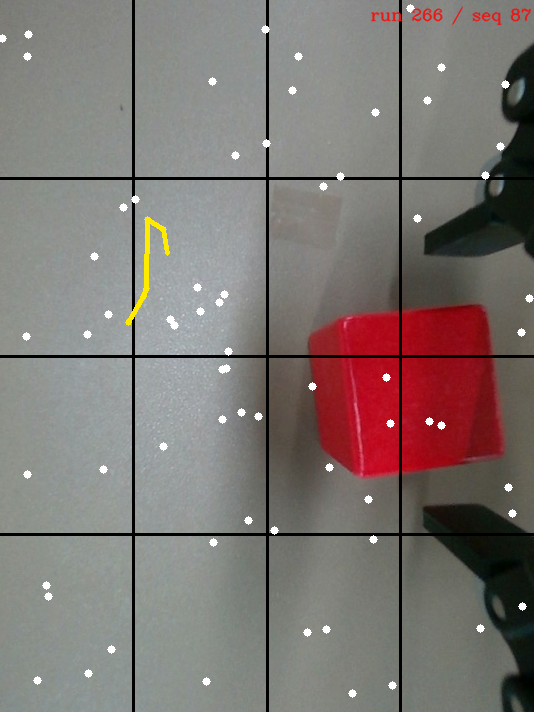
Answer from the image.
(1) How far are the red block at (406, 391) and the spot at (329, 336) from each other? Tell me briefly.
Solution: About 1.2 inches, straight-line.
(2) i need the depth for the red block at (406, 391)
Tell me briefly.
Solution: Roughly 5.1 inches.
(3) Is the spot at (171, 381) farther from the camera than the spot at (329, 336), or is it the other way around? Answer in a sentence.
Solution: The spot at (171, 381), it's more distant.
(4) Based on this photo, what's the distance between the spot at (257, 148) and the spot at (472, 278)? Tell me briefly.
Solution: Best guess: 4.3 inches.
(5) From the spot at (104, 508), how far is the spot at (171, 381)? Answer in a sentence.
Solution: The distance is about 2.2 inches.
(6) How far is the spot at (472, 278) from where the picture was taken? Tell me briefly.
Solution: Close to 7.4 inches.
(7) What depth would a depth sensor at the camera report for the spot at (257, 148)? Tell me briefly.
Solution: 7.1 inches, roughly.
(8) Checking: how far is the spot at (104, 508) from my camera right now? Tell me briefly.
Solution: Estimated at 6.5 inches.
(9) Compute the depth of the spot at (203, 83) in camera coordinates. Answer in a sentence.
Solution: It's about 7.1 inches away.
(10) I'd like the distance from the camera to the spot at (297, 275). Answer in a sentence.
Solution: Its depth is about 7.1 inches.
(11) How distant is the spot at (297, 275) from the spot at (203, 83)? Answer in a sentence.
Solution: The distance is about 3.5 inches.
